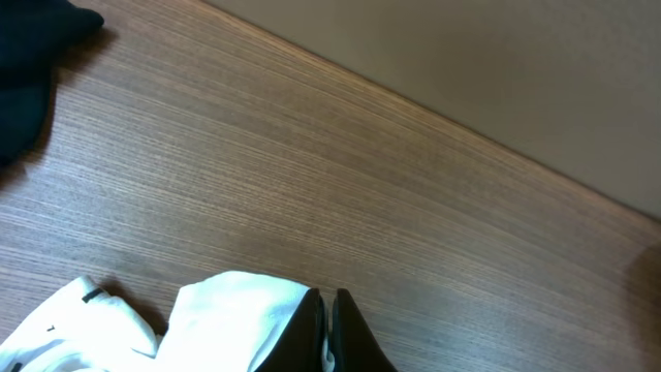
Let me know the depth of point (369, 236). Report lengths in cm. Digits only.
31.9
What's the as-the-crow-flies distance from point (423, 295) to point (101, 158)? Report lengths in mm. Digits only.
307
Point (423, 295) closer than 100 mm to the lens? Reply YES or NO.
NO
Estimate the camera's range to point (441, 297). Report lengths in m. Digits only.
0.328
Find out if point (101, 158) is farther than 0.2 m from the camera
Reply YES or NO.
YES
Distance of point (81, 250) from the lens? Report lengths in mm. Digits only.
250
